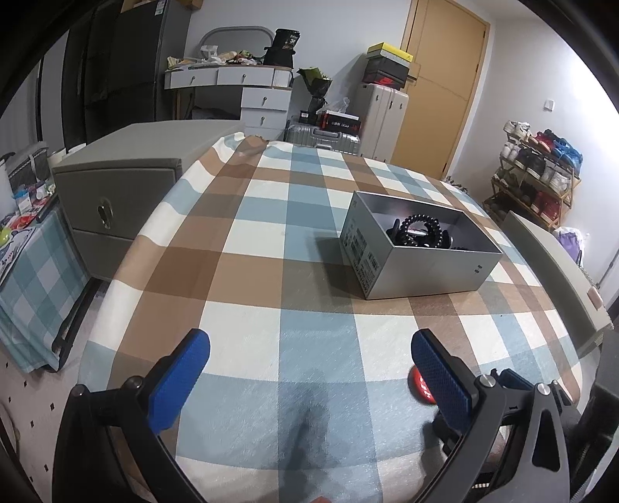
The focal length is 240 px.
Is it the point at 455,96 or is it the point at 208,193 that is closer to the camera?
the point at 208,193

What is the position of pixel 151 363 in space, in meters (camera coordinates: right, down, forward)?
(-0.114, 0.071, 0.133)

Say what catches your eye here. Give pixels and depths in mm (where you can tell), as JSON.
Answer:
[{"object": "shoe rack", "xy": [538, 178]}, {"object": "grey drawer cabinet", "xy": [116, 201], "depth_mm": 331}, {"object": "checked tablecloth", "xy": [271, 252], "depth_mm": 246}, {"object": "red badge", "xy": [418, 383]}, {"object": "silver box", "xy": [426, 267], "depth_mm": 203}]

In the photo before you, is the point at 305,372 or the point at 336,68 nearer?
the point at 305,372

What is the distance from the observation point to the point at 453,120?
1781 millimetres

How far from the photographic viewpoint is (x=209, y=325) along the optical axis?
0.555ft

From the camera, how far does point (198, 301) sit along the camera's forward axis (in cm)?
18.3

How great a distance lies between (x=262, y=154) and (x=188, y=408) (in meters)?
0.479

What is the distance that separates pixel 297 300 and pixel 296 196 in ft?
0.639

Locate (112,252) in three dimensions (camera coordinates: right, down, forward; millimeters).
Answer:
(-462, -29, 413)

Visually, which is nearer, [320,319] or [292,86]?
[320,319]

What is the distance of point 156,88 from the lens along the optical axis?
43.57 inches

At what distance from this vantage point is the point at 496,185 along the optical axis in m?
1.321

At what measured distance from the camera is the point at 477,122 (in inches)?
65.41

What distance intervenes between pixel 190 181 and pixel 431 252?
32.4cm

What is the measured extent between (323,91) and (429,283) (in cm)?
191.1

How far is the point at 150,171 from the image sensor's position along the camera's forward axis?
0.980ft

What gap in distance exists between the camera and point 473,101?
157.8 cm
